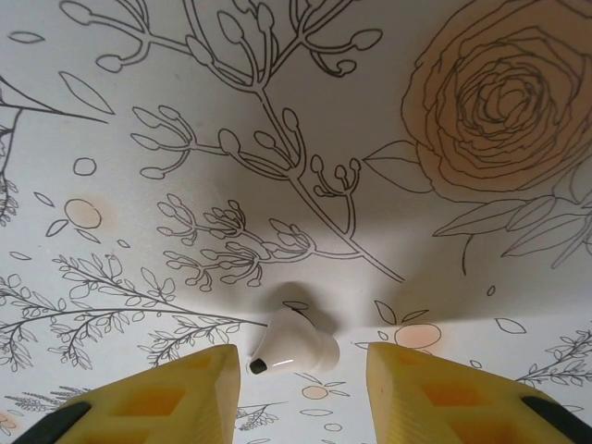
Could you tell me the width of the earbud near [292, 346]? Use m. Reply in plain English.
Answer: It measures about 0.016 metres.
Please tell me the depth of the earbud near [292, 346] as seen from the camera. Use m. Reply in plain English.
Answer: Around 0.091 metres.
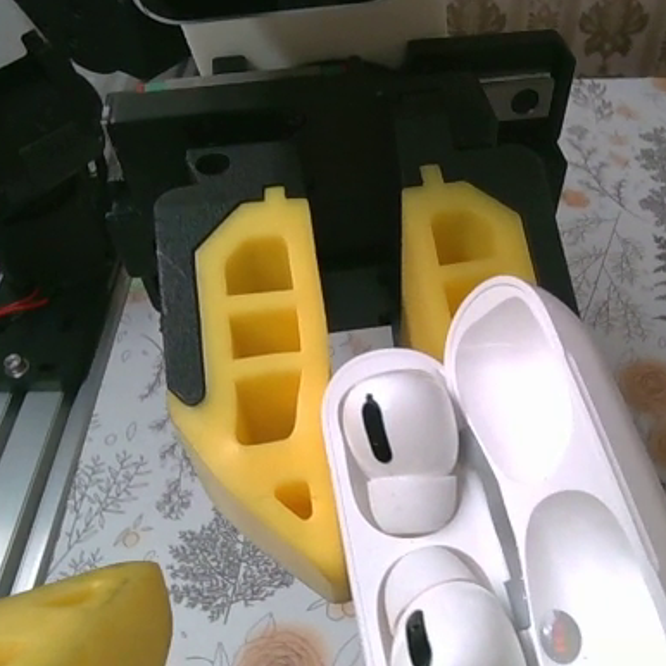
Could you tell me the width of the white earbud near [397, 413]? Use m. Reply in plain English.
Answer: It measures about 0.014 metres.
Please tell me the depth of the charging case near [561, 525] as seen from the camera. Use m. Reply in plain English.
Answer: Around 0.079 metres.
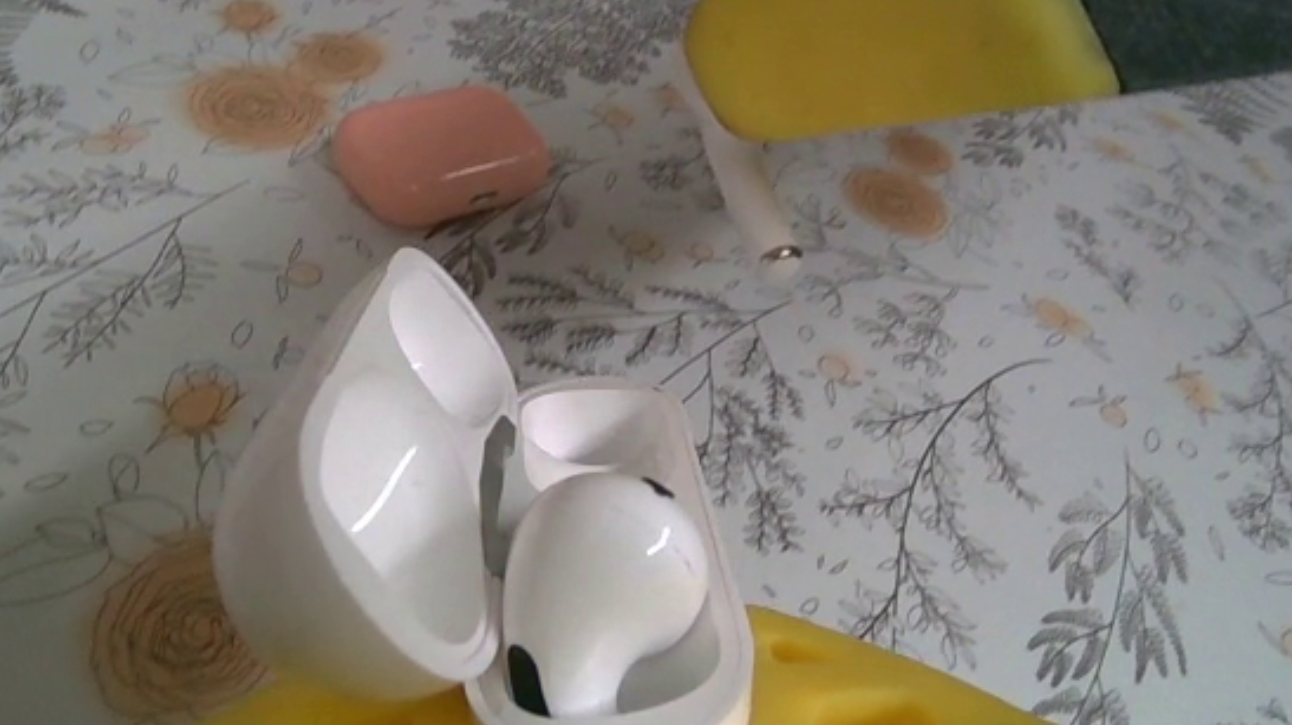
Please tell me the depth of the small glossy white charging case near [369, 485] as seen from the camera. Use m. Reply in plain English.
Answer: Around 0.064 metres.
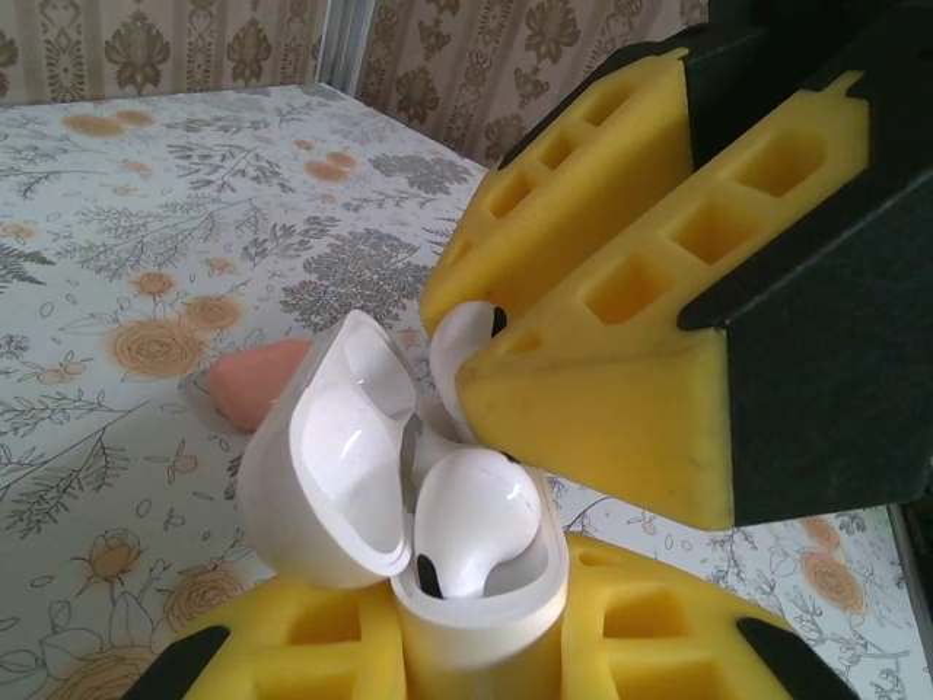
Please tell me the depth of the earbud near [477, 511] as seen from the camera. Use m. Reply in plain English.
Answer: Around 0.064 metres.
